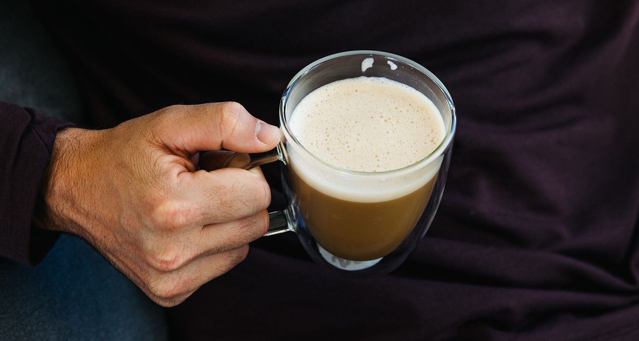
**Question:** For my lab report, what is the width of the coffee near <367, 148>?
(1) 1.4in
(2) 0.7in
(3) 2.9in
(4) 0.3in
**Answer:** 3

